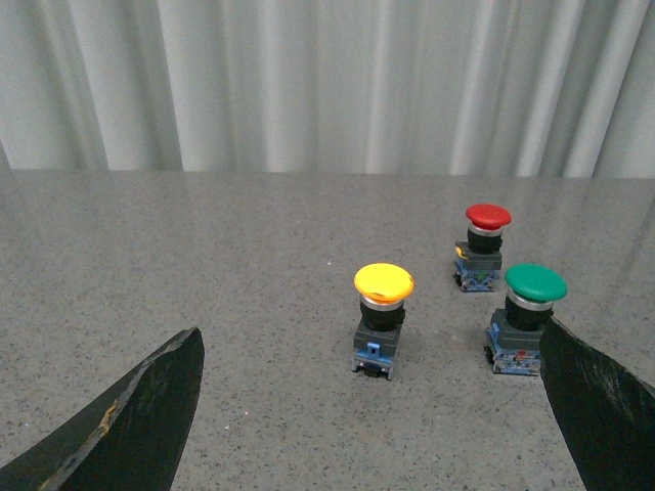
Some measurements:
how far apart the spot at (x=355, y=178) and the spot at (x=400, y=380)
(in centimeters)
around 42.2 cm
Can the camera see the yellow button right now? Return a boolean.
true
